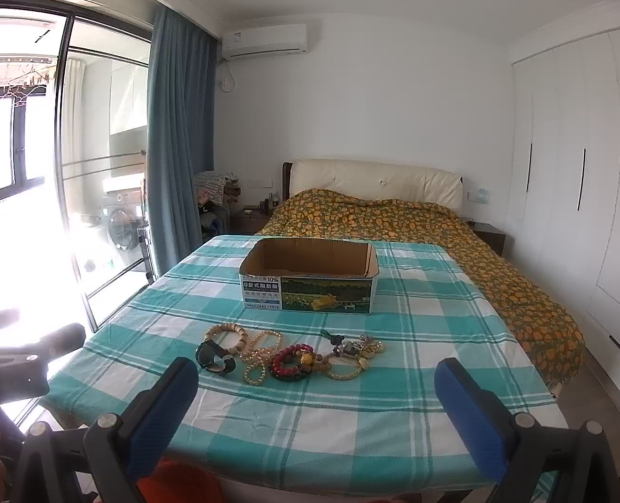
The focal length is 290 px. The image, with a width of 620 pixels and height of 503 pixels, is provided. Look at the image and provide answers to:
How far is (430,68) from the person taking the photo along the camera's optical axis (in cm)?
225.6

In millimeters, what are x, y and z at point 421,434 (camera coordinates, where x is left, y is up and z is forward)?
(-143, -233, 296)

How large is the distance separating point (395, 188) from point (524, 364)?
2315mm

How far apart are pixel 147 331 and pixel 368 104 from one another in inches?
105.43

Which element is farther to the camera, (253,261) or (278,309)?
(253,261)

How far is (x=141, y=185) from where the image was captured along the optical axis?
6.645 ft

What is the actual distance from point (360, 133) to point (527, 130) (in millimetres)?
1720

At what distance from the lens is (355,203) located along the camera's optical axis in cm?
246.8

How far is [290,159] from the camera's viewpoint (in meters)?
2.755

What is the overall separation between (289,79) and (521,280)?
260.2 cm

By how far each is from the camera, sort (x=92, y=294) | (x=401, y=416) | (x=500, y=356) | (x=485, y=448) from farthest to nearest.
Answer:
(x=92, y=294) → (x=500, y=356) → (x=401, y=416) → (x=485, y=448)

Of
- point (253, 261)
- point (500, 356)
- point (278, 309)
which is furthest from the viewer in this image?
point (253, 261)

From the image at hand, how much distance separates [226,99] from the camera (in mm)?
2621

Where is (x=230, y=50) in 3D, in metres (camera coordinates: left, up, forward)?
(0.775, 1.989, 2.248)

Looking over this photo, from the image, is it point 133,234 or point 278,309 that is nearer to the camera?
point 278,309

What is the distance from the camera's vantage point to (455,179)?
96.58 inches

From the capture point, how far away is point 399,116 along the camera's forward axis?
97.40 inches

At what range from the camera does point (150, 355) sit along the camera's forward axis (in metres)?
0.435

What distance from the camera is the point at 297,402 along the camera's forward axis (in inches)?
14.26

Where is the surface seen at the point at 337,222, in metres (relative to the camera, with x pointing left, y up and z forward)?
(-0.222, 0.235, 2.310)

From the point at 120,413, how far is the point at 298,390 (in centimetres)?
27.4

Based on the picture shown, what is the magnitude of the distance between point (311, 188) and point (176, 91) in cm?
147.9

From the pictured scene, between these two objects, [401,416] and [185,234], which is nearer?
[401,416]
